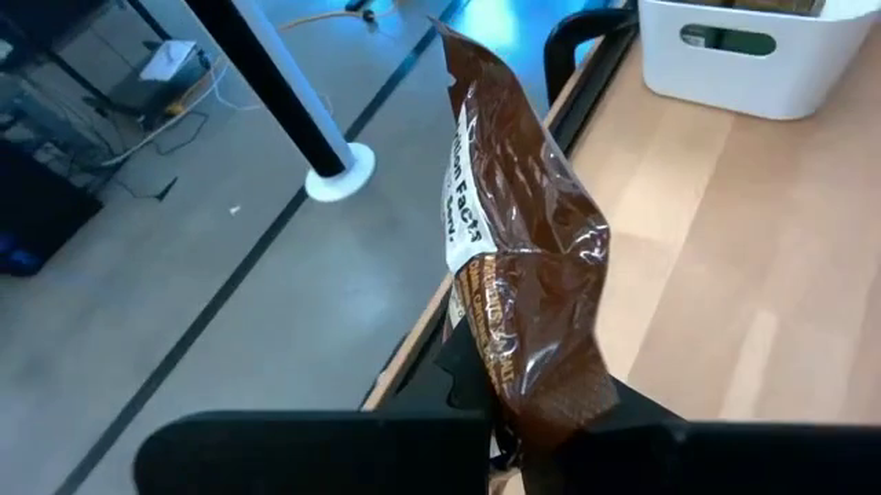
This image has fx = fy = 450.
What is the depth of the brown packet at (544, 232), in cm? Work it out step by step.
Actual span ≈ 3.0 cm
Edges: (445, 237), (608, 230)
Span in the image = √((608 - 445)² + (237 - 230)²) = 163 px
Depth = focal length × actual span / span in the image = 450 × 3.0 / 163 = 8.3 cm
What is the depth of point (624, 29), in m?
0.380
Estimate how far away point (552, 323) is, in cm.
7.0
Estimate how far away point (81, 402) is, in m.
1.539
